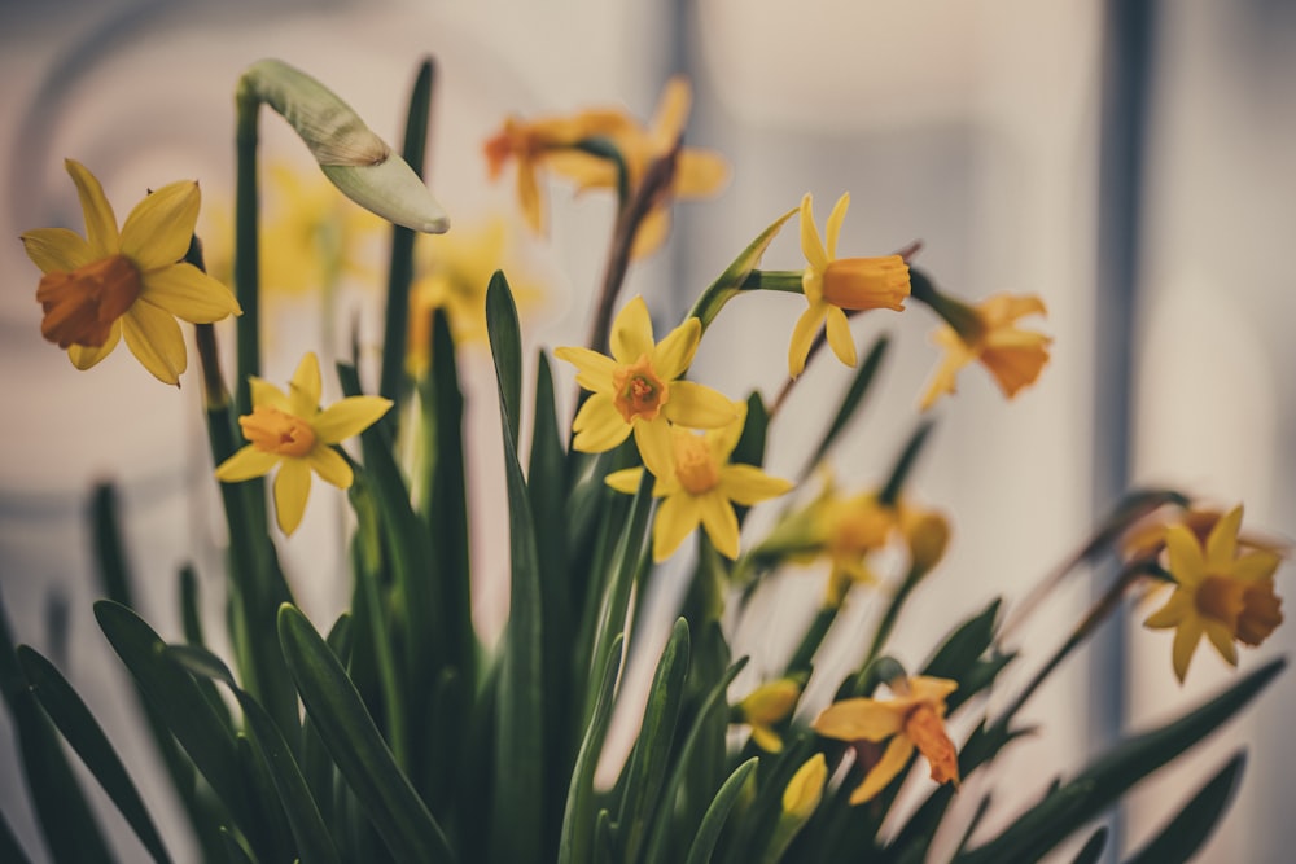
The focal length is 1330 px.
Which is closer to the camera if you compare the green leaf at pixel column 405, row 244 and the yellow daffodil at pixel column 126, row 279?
The yellow daffodil is the nearer one.
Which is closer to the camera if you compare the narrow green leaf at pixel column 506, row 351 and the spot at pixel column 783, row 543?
The narrow green leaf at pixel column 506, row 351 is the nearer one.
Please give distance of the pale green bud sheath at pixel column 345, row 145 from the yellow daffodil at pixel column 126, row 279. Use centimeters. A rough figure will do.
That's roughly 6 centimeters.
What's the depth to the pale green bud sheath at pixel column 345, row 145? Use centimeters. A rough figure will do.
I'd estimate 30 centimeters.
